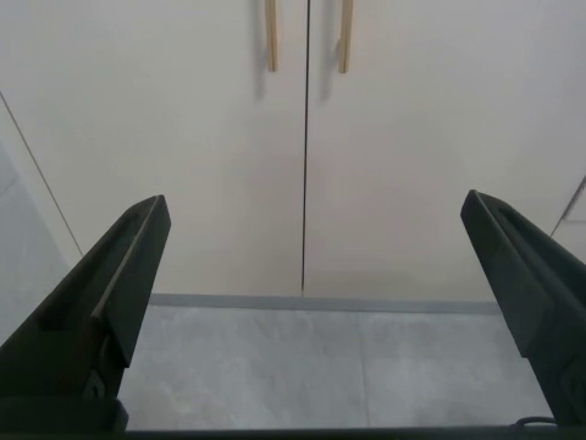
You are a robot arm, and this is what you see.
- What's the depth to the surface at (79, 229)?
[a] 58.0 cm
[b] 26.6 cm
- a
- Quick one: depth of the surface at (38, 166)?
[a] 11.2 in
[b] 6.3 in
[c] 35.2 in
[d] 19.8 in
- d
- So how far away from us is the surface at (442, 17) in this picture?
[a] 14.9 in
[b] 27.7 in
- a
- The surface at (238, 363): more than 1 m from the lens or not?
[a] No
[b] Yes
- a
